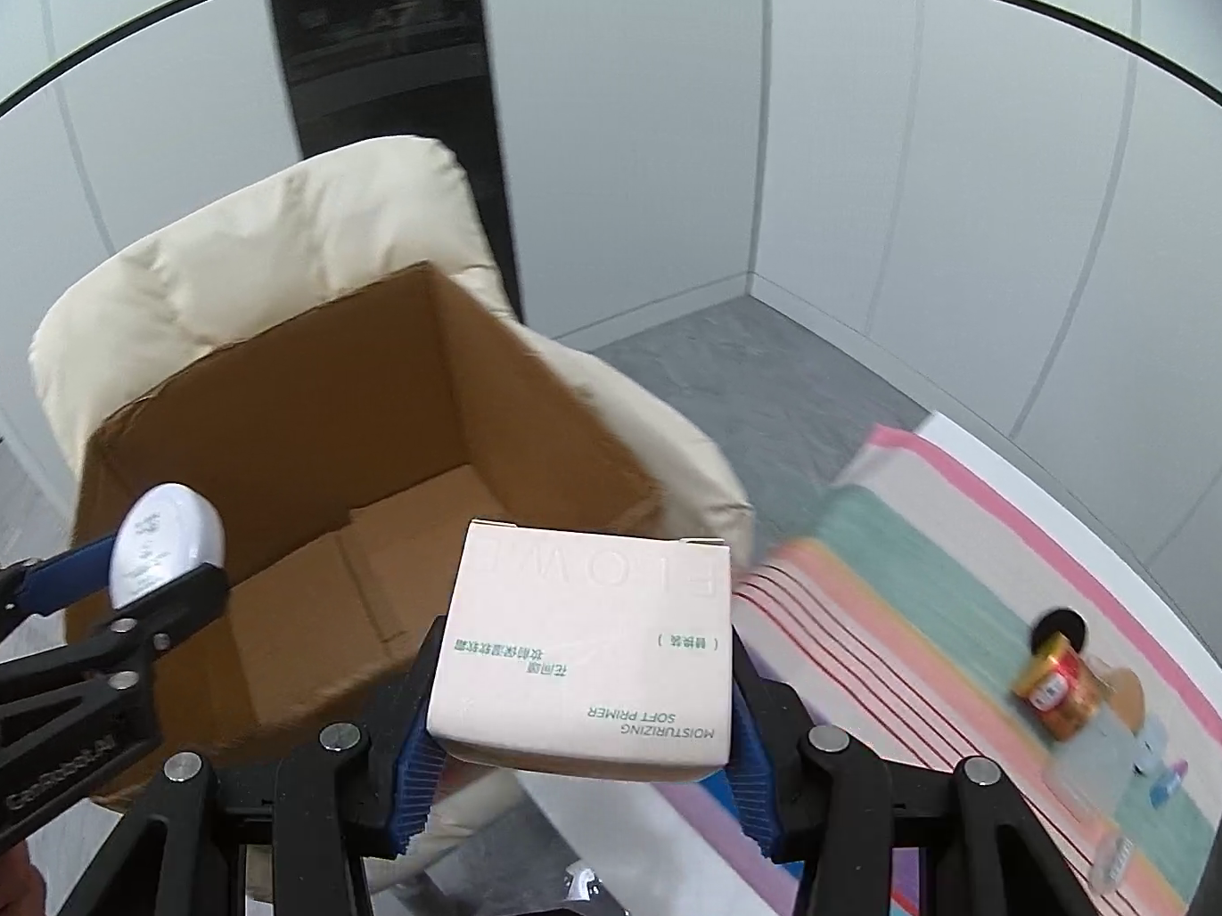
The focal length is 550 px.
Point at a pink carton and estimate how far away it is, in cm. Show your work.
Pixel: (585, 642)
Edge pixels: (442, 641), (731, 666)
Apparent span = √((731 − 442)² + (666 − 641)²) = 290 px
True span ≈ 5.1 cm
Distance = focal length × true span / apparent span = 550 × 5.1 / 290 = 9.7 cm
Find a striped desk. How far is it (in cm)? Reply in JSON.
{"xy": [977, 553], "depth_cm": 37.8}
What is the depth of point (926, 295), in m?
1.022
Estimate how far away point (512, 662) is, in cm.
9.2
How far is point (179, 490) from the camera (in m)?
0.162
